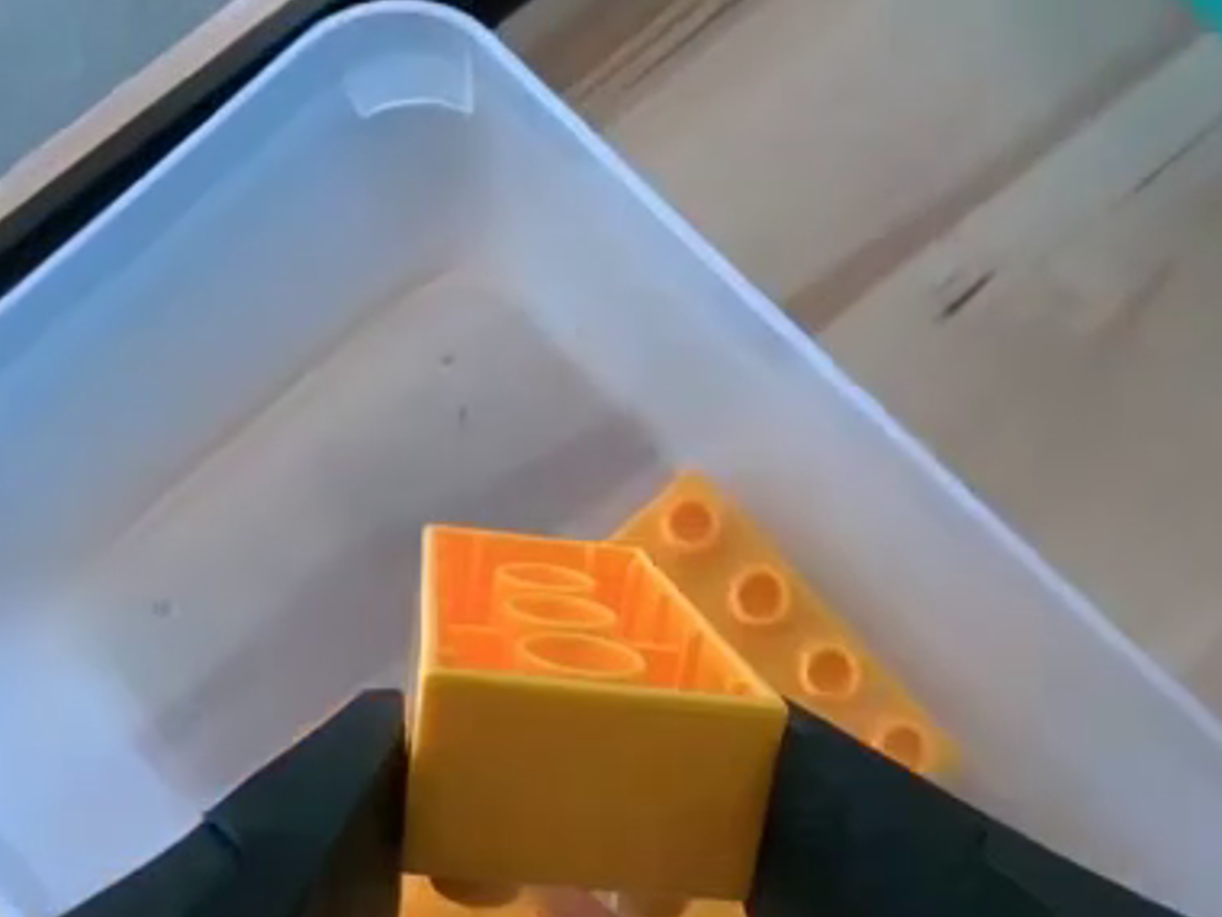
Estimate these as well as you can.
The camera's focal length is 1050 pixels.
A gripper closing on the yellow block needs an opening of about 1.3 inches.
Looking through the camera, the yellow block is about 3.5 inches away.
